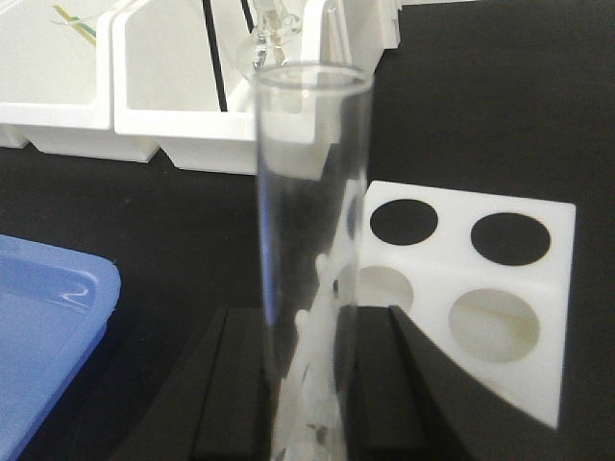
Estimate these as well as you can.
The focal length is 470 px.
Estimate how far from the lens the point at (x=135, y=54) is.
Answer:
32.4 centimetres
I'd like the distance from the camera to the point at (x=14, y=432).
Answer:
21.0 centimetres
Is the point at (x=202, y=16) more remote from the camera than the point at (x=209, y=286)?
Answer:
Yes
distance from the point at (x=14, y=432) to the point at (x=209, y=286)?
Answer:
11.5 centimetres
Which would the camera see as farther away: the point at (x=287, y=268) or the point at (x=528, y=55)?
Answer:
The point at (x=528, y=55)
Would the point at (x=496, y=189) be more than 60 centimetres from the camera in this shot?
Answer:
No
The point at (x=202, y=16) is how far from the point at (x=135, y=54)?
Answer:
7.8 centimetres
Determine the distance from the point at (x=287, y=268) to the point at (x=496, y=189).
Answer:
24.0 centimetres
